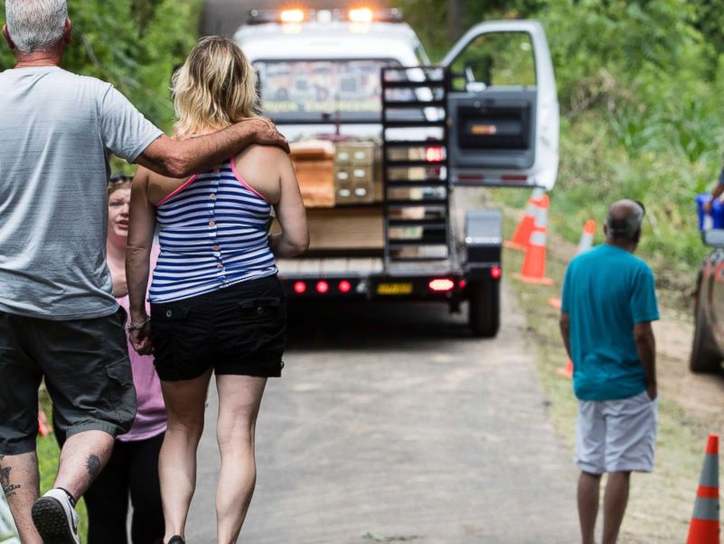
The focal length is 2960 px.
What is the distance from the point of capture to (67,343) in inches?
369

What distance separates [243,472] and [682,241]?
2480 cm

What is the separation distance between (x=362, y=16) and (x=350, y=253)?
3.32 metres

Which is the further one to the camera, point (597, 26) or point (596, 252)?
point (597, 26)

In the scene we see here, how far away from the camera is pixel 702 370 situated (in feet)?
80.0

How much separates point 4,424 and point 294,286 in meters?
14.0

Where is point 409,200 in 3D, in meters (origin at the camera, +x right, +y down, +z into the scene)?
(0.38, -0.57, 23.63)

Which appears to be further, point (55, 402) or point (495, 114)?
point (495, 114)

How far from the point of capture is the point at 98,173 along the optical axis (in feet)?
30.2

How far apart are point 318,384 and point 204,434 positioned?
3.08 m

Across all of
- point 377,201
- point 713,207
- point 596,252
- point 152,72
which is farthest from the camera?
point 152,72

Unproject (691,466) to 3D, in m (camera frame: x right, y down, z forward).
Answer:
(2.08, 1.23, 18.76)

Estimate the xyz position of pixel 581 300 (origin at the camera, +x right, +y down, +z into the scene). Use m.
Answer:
(1.05, 0.14, 14.11)

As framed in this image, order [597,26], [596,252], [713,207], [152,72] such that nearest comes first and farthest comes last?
[596,252]
[713,207]
[152,72]
[597,26]

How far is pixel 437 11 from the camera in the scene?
70348 millimetres

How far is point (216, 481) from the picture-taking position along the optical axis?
56.5ft

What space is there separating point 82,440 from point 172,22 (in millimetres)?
37514

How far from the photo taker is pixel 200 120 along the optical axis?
9.69 metres

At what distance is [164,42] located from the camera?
45.8 m

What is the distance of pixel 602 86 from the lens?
46602 mm

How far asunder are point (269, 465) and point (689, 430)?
408 centimetres

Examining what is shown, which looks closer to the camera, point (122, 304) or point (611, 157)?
point (122, 304)

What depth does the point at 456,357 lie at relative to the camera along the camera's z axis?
23.9 meters
